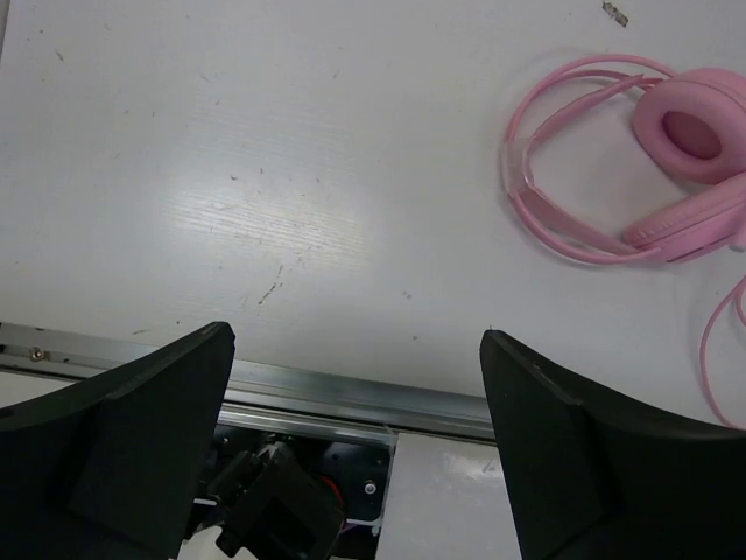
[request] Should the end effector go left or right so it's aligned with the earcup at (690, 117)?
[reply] Right
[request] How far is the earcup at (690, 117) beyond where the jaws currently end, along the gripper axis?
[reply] 0.267 metres
